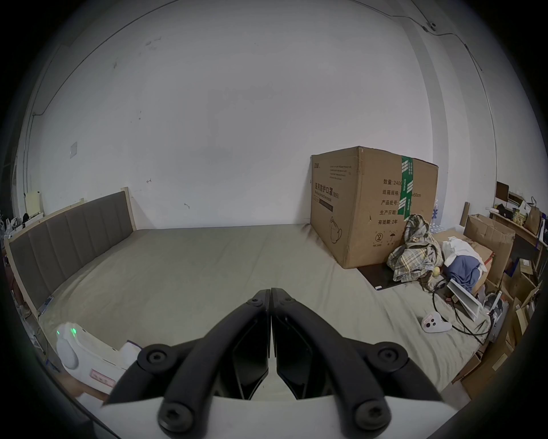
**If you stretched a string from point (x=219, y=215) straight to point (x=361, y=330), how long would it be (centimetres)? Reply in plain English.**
The actual distance between point (x=219, y=215) and point (x=361, y=330) is close to 109.3cm.

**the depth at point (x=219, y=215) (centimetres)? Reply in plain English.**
By my estimate, point (x=219, y=215) is 115.3cm from the camera.

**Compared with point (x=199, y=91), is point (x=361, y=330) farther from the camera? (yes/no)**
No

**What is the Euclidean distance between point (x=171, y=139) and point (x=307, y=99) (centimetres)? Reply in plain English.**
The vector from point (x=171, y=139) to point (x=307, y=99) has a length of 102.8cm.

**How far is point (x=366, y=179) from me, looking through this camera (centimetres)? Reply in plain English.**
The range from the camera to point (x=366, y=179) is 52.4cm.

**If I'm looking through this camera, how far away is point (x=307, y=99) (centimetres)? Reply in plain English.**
Along the camera's viewing axis, point (x=307, y=99) is 92.4cm out.

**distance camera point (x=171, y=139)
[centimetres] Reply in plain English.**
From the lens, point (x=171, y=139) is about 94.5cm away.

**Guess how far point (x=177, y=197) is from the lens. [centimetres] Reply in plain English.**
The distance from the camera to point (x=177, y=197) is 108.4cm.

